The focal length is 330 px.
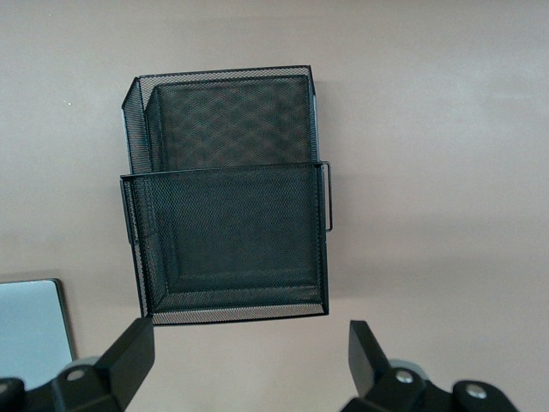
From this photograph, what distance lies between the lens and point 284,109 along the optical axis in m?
0.53

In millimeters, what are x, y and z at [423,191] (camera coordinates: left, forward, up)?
(-247, 558, 26)

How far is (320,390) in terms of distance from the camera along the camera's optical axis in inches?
24.50

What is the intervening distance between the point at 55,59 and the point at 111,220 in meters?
0.27

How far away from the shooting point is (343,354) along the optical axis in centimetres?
60.9

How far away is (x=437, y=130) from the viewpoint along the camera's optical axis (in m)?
0.54

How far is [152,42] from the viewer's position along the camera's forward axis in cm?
51.7

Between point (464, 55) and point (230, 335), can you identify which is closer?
point (464, 55)

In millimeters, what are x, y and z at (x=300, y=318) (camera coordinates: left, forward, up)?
(-43, 597, -201)

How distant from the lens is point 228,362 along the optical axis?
24.08 inches

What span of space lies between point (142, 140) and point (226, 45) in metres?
0.20

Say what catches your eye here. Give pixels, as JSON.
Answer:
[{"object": "black mesh basket", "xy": [227, 198]}]

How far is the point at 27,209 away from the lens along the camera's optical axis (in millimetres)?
561

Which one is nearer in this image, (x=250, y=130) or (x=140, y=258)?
(x=140, y=258)

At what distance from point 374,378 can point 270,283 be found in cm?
45.2

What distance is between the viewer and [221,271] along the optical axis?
57.8 cm

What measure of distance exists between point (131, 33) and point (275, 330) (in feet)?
1.80

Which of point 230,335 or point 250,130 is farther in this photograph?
point 230,335
